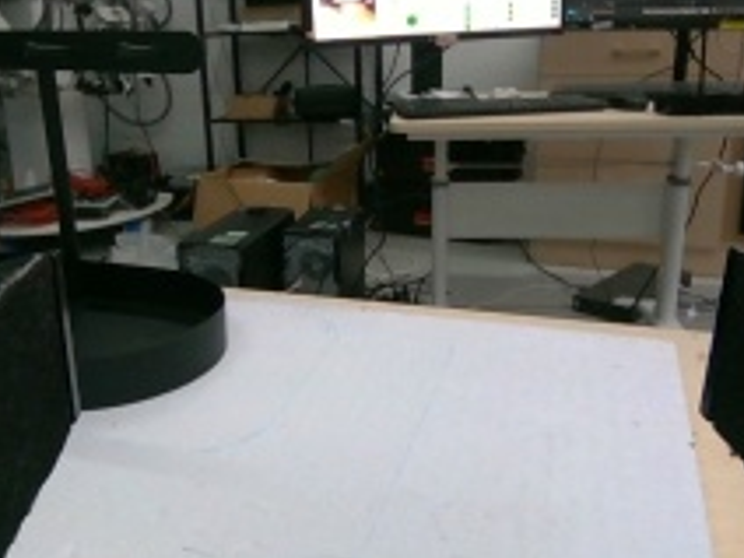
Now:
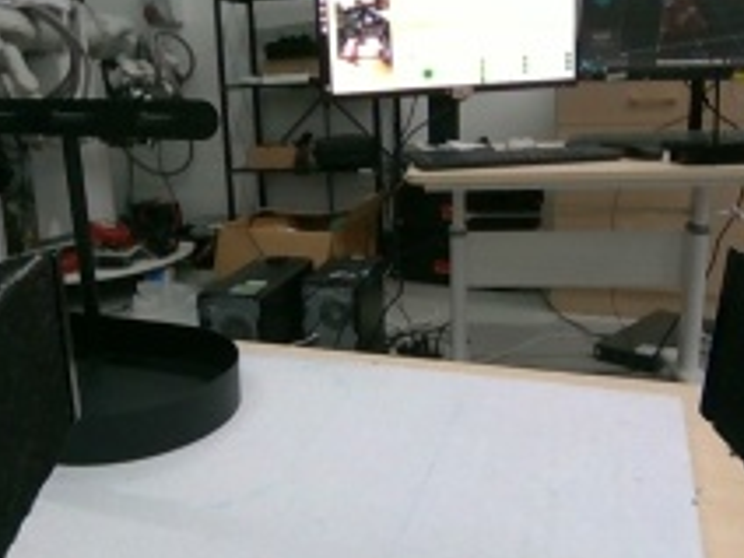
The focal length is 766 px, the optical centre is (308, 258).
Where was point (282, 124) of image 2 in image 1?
[262, 73]
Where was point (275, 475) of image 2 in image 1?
[264, 420]
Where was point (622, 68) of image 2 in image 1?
[609, 16]
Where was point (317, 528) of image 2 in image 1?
[309, 472]
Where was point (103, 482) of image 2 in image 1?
[88, 427]
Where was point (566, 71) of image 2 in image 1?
[552, 19]
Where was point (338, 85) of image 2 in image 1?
[320, 32]
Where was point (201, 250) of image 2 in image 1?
[180, 201]
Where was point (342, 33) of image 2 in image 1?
out of view
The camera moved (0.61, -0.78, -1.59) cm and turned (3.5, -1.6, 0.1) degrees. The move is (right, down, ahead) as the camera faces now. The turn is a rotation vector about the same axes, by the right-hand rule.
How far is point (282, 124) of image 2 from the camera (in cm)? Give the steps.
Match in image 1: (262, 73)
Lens distortion: small
Corrected for the turn = (262, 73) rotated by (-3.5, 1.6, -0.1) degrees = (284, 122)
Parallax in x = 284 − 282 = 2 px, too small to triangulate
Depth by eye ≈ 354.4 cm
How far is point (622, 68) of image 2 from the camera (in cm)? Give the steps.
Match in image 1: (609, 16)
Lens distortion: small
Corrected for the turn = (609, 16) rotated by (-3.5, 1.6, -0.1) degrees = (628, 64)
Parallax in x = 628 − 622 = 6 px, too small to triangulate
Depth by eye ≈ 179.3 cm
